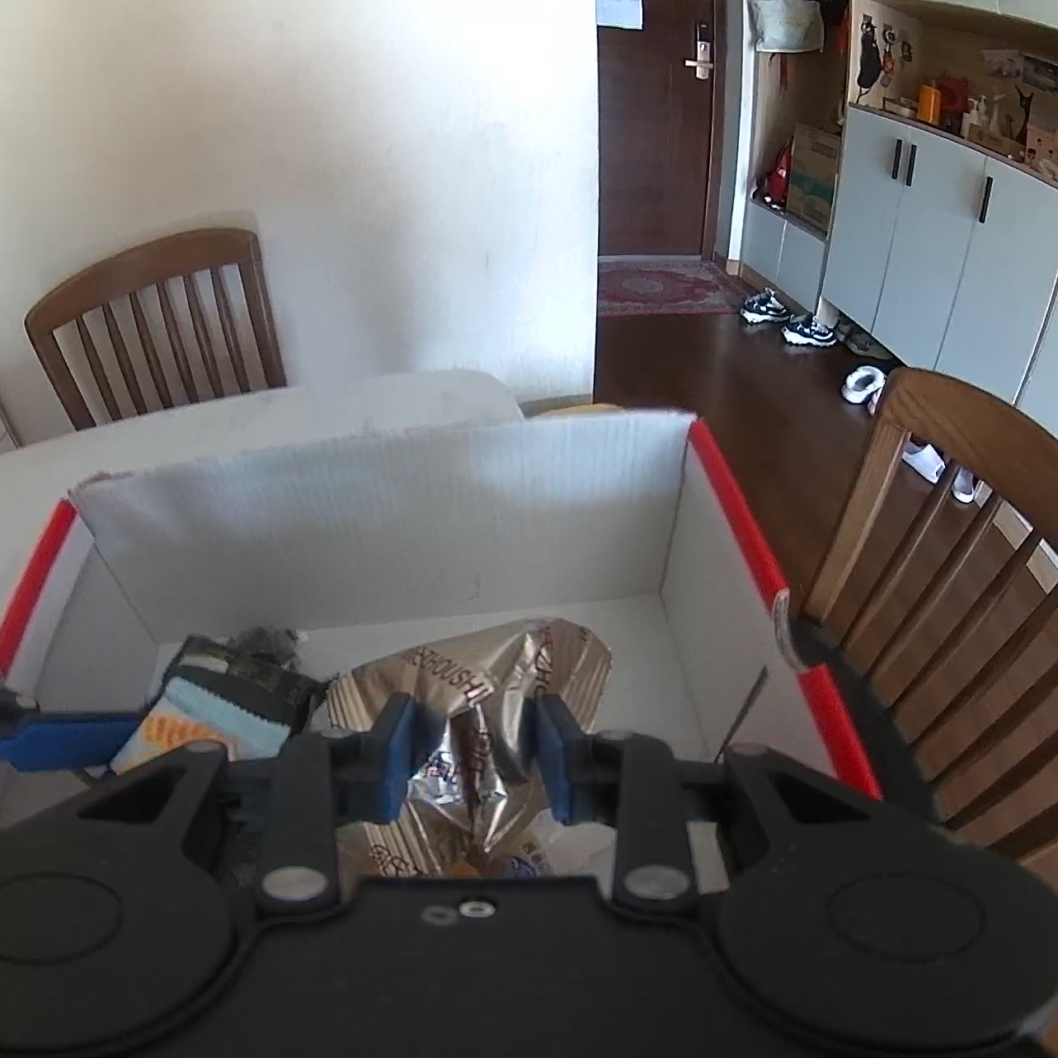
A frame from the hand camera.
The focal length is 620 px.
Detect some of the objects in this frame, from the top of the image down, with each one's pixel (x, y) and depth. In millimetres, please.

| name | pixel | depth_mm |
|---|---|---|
| brown wooden door | [655, 115] | 2063 |
| white cabinet | [871, 187] | 1423 |
| white cabinet | [764, 228] | 2133 |
| white cabinet | [803, 253] | 1937 |
| brown wooden chair | [128, 275] | 842 |
| red patterned rug | [655, 286] | 2352 |
| white cabinet | [921, 290] | 1383 |
| black and white sneaker | [764, 306] | 2086 |
| black and white sneaker | [803, 329] | 1954 |
| white shoe | [866, 382] | 1704 |
| white shoe | [926, 461] | 1429 |
| white shoe | [965, 484] | 1351 |

